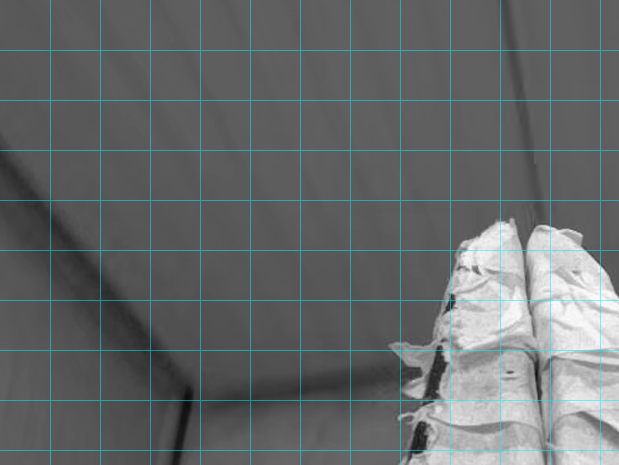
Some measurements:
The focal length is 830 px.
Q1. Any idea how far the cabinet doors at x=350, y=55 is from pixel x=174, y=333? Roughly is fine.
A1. 39 cm.

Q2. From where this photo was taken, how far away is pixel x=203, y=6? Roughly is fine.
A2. 60 cm.

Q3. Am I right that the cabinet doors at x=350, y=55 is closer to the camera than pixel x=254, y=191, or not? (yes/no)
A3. Yes.

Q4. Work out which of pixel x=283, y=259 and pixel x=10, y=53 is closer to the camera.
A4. Pixel x=10, y=53.

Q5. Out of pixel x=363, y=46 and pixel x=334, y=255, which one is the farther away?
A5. Pixel x=334, y=255.

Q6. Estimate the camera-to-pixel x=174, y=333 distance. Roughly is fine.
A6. 88 cm.

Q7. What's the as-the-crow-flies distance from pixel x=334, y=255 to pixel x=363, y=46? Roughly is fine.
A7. 23 cm.

